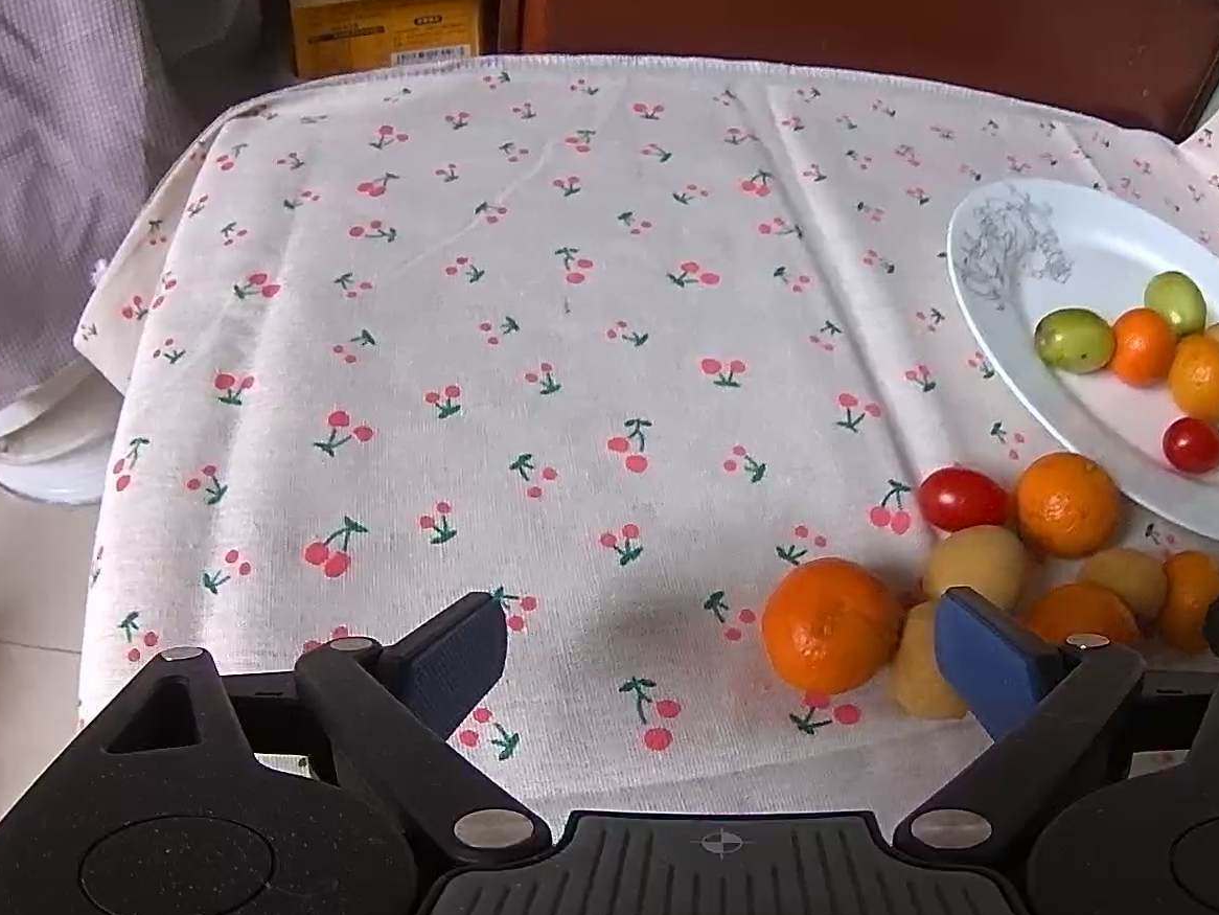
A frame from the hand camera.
gripper aperture needed for the orange at x=830, y=622?
[A] 0.4 centimeters [B] 1.6 centimeters [C] 3.3 centimeters [D] 0.8 centimeters
Answer:
C
how far between the orange at x=830, y=622 and the plate at x=1034, y=249
[A] 12.6 centimeters [B] 22.2 centimeters [C] 39.0 centimeters [D] 68.7 centimeters
Answer:
B
Camera-to-orange at x=830, y=622 range?
[A] 17.4 centimeters [B] 11.1 centimeters
Answer:
A
Identify the one closer to the camera: the plate or the cloth at x=604, y=344.
[A] the cloth [B] the plate
Answer:
A
